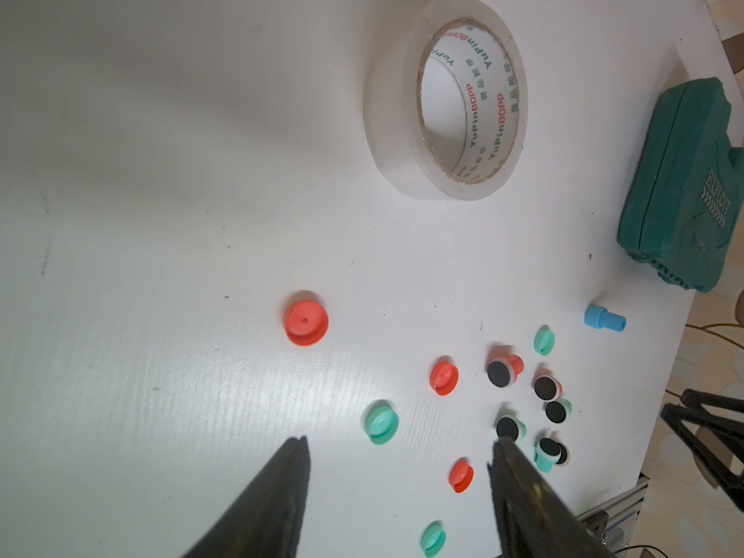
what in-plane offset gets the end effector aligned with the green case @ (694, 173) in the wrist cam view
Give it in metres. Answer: For a straight-on approach to the green case @ (694, 173), shift the end effector 0.332 meters right and 0.029 meters up.
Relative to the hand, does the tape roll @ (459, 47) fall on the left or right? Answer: The lateral correction needed for the tape roll @ (459, 47) is to the right.
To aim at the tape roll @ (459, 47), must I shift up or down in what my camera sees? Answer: To point straight at the tape roll @ (459, 47), the robot's hand shifts in its camera picture up.
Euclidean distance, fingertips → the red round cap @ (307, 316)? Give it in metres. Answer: The red round cap @ (307, 316) sits 0.118 meters from the gripper's fingertips.
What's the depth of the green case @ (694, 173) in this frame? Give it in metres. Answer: The distance from the camera to the green case @ (694, 173) is 0.350 meters.
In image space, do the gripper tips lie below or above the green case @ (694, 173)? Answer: In the image, the gripper tips are below the green case @ (694, 173).
